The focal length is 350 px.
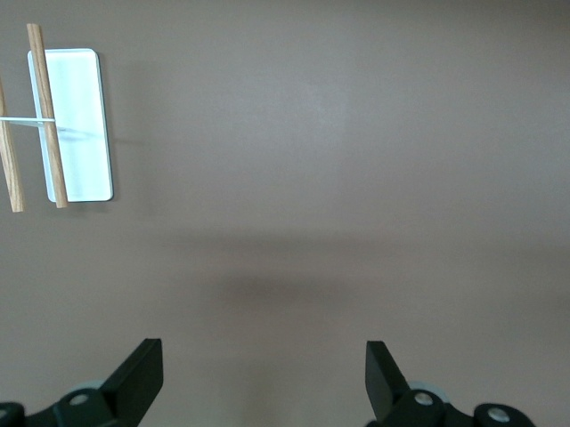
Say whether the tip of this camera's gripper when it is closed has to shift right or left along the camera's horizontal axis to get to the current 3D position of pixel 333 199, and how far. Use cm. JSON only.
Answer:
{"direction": "right", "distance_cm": 8.6}

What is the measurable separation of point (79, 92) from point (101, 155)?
10.1cm

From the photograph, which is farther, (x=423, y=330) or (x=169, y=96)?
(x=423, y=330)

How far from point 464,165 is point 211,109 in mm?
421

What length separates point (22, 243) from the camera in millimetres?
590

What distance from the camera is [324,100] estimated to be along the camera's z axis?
54.7 cm

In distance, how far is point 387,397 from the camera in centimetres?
11.6

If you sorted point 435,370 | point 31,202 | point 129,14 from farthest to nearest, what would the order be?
point 435,370 → point 31,202 → point 129,14

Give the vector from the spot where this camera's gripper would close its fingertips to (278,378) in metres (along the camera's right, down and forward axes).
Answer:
(-0.007, 0.233, 0.465)

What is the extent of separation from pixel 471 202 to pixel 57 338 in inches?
30.14

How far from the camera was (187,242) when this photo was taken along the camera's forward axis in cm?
58.8

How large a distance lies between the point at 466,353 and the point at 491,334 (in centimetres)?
5.5

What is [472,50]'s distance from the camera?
1.747ft

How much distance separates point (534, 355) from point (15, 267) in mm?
936

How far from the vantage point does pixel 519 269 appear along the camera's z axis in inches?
23.28

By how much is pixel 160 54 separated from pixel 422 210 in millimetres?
491

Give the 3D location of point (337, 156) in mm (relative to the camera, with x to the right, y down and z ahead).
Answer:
(82, -100, 562)

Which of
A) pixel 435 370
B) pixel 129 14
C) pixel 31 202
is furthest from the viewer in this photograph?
pixel 435 370

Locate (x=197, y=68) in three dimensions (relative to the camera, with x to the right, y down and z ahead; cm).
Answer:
(-14.2, -23.4, 54.0)

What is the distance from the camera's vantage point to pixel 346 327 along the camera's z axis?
612mm

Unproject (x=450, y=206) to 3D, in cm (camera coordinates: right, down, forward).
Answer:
(27.1, -1.8, 57.4)

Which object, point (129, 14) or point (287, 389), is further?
point (287, 389)

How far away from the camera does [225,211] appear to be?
579 mm

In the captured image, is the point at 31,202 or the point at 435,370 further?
the point at 435,370

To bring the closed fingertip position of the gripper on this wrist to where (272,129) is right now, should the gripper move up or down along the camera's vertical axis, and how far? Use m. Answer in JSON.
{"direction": "up", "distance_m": 0.204}

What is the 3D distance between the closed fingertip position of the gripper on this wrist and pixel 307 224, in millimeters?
422

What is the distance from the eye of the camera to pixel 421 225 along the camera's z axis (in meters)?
0.580
